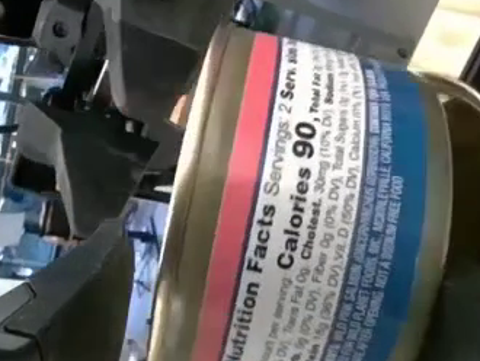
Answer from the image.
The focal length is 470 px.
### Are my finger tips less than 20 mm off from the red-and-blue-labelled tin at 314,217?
no

